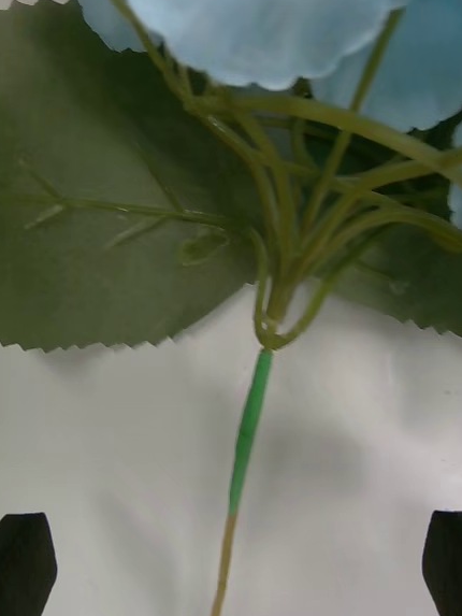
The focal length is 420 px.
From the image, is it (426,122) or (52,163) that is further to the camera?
(52,163)

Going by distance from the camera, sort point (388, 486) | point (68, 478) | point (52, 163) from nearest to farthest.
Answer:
point (52, 163)
point (388, 486)
point (68, 478)

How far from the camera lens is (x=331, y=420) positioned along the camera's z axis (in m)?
0.12

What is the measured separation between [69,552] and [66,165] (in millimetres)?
140

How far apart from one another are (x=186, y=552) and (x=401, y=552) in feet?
0.23

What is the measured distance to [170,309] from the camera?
0.12 meters

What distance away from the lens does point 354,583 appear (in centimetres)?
13.5

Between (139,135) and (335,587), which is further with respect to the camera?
(335,587)

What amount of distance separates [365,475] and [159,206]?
0.10 metres

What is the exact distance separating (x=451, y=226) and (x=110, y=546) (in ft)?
0.50

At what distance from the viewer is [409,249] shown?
0.336ft

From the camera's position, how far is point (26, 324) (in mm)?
110

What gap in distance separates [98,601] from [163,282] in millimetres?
134

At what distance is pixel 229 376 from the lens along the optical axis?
0.12m

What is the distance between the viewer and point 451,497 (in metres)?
0.12

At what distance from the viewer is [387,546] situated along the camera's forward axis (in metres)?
0.13

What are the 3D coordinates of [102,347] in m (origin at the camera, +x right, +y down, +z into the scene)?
(-0.040, 0.012, 0.131)

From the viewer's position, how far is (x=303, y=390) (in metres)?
0.12

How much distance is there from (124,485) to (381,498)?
0.277ft

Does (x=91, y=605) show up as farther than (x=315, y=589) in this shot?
Yes

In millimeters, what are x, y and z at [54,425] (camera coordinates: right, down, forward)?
(-60, 40, 143)

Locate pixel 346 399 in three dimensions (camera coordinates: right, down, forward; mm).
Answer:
(33, 26, 120)

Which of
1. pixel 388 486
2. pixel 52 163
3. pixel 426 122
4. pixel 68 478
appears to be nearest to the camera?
pixel 426 122
